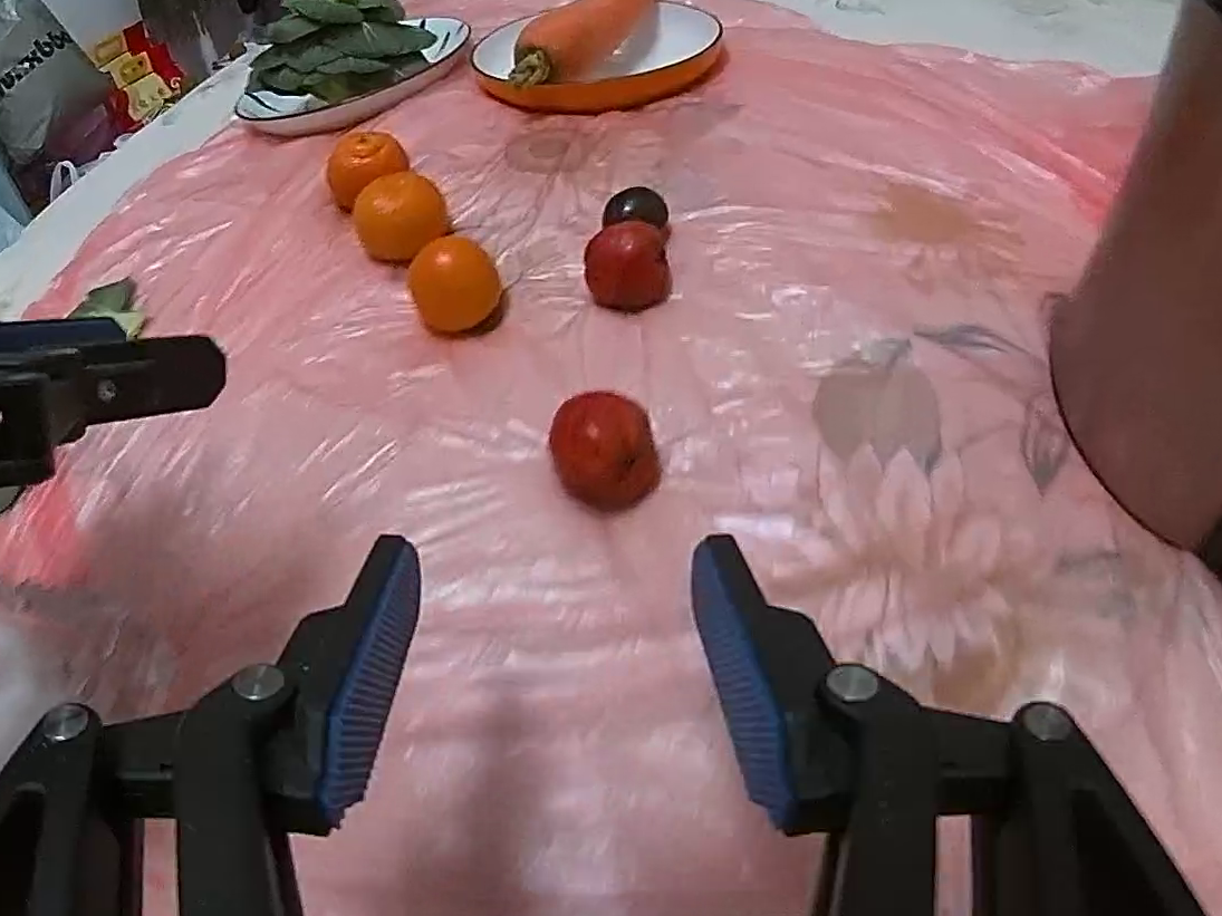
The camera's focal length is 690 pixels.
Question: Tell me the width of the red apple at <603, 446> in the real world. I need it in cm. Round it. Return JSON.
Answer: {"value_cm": 3}

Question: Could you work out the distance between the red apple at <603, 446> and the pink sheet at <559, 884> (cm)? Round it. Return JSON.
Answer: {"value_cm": 12}

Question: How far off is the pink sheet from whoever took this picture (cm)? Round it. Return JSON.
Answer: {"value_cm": 12}

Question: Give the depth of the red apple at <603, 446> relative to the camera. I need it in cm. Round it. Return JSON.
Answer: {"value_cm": 19}

